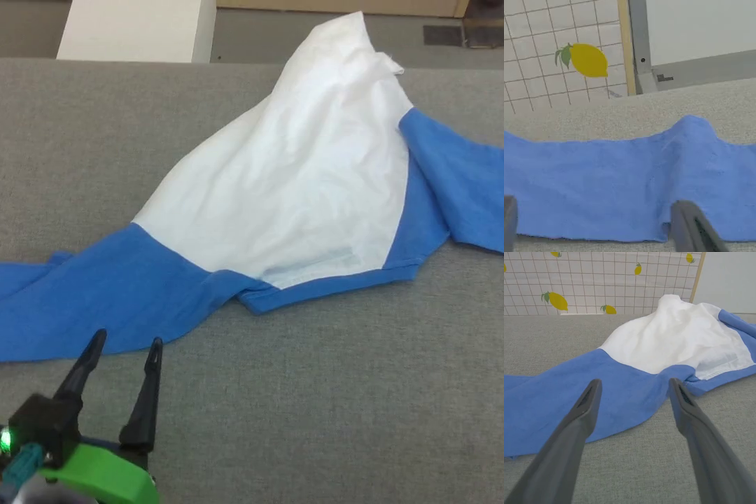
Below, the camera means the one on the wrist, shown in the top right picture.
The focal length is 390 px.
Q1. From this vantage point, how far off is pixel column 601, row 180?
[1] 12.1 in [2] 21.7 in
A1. 1

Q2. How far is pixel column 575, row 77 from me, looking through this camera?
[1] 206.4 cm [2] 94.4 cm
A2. 2

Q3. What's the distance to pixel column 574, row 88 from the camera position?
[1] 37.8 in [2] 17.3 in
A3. 1

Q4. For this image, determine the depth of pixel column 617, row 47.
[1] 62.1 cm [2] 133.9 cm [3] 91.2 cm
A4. 3

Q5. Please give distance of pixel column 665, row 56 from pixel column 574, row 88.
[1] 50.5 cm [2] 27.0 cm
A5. 2

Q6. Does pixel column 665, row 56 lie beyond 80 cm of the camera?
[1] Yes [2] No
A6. 1

